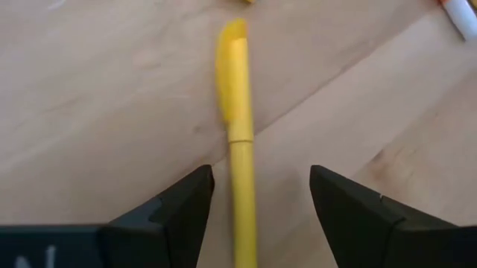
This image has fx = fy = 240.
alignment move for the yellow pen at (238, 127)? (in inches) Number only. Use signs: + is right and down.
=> [-0.4, -0.9]
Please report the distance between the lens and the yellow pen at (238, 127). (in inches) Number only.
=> 4.1
